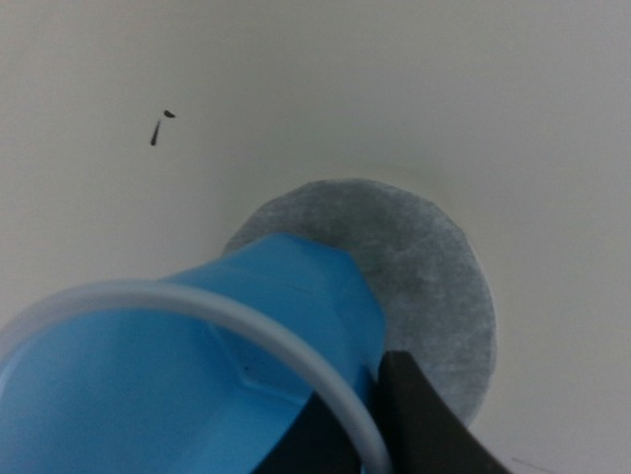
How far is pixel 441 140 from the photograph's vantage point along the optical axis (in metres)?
0.16

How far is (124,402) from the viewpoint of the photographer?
14.9 cm

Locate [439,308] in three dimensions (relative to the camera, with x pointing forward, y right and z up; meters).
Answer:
(0.161, 0.034, -0.020)

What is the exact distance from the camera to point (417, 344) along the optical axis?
16.4 cm

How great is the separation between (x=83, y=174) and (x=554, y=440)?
0.533 ft

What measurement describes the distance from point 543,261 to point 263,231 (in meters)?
0.08

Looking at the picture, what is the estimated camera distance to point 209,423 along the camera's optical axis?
15.2 cm

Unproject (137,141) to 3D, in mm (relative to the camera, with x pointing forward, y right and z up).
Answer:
(191, -56, 30)

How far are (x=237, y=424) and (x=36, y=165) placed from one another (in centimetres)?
11.4

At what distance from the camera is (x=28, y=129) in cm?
20.4

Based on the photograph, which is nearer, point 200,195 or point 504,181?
point 504,181

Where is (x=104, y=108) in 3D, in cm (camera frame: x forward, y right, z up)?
(19.4, -6.8, 4.1)

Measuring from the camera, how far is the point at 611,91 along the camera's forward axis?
0.15 m

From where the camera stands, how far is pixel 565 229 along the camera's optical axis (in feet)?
0.49

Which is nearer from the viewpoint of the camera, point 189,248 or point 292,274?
point 292,274

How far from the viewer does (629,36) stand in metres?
0.14

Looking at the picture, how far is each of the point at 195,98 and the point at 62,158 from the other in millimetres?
52

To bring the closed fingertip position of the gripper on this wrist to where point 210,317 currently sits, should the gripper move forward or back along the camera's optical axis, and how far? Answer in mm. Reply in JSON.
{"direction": "forward", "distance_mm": 38}

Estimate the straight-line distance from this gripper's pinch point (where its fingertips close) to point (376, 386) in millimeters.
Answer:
11

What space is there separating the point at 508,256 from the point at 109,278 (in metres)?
0.12

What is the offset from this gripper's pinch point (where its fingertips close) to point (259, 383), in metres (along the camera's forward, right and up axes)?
(0.044, -0.026, -0.008)

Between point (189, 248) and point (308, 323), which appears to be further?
point (189, 248)

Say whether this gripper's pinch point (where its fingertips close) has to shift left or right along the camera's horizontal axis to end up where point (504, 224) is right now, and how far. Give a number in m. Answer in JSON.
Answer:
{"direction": "right", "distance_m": 0.038}

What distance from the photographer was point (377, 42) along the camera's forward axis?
0.544ft
